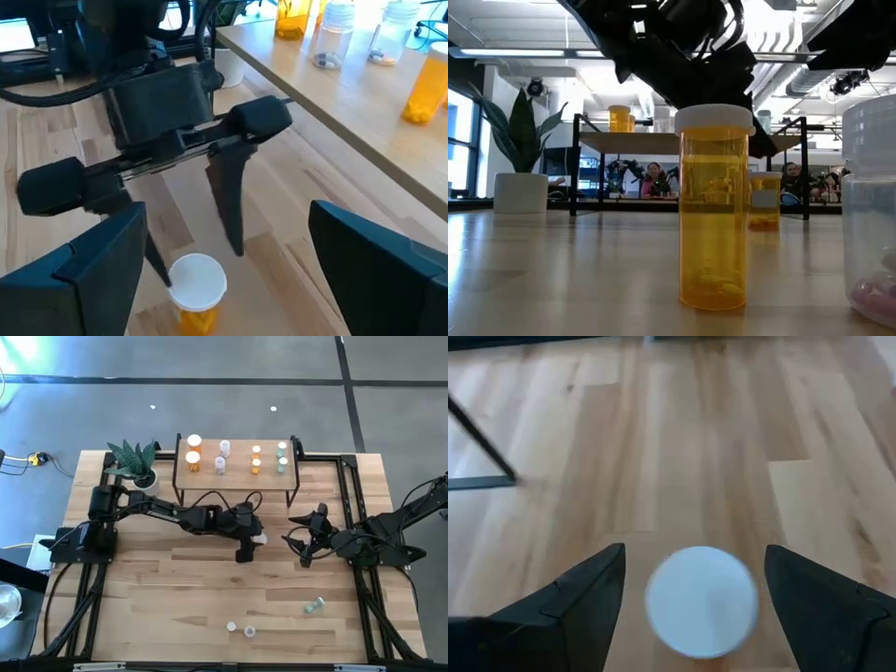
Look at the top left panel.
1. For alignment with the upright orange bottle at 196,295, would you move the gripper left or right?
left
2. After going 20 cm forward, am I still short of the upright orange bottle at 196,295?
nope
